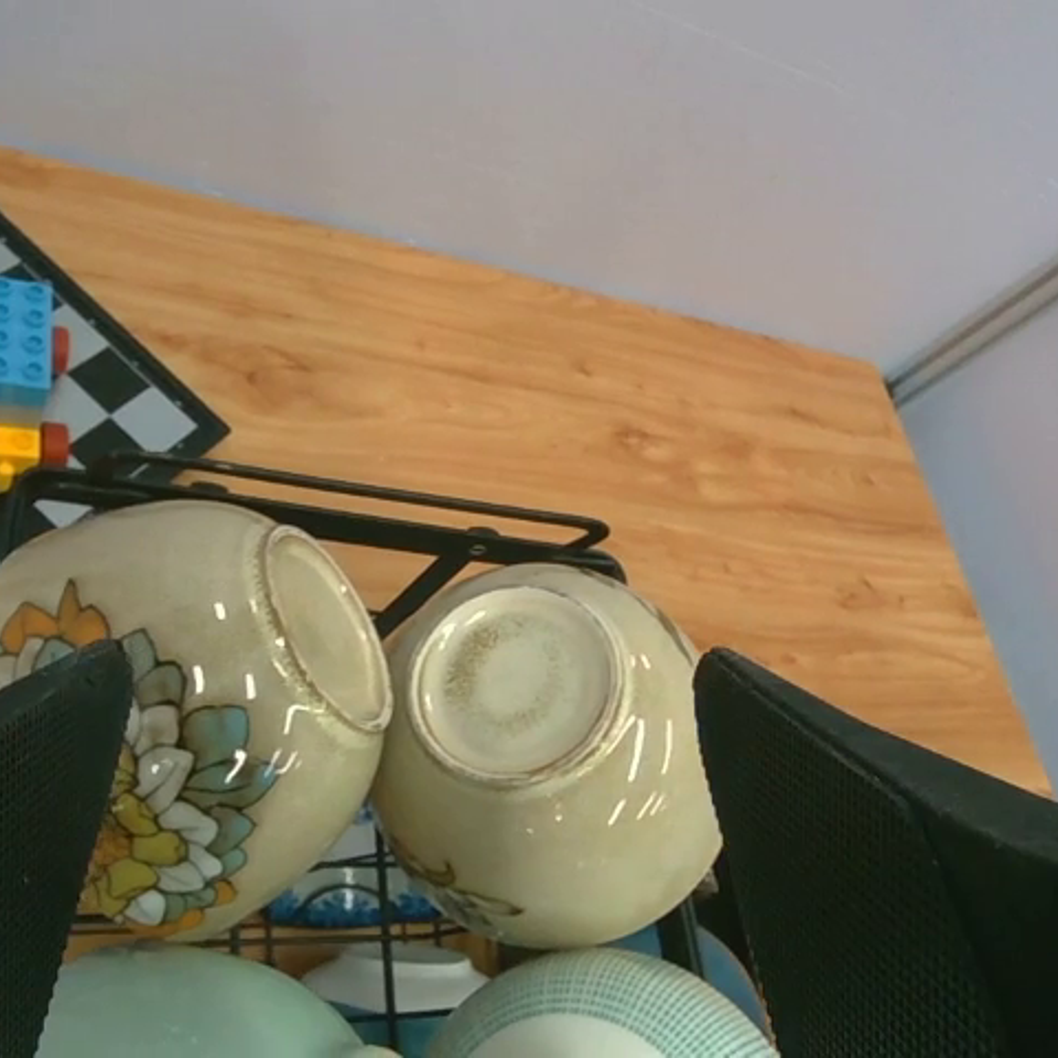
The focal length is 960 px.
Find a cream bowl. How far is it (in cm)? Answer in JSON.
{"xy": [184, 578], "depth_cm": 21.0}
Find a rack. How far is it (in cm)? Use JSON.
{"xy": [47, 486], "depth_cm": 26.3}
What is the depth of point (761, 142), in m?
0.705
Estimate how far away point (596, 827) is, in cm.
24.5
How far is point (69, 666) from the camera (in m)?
0.127
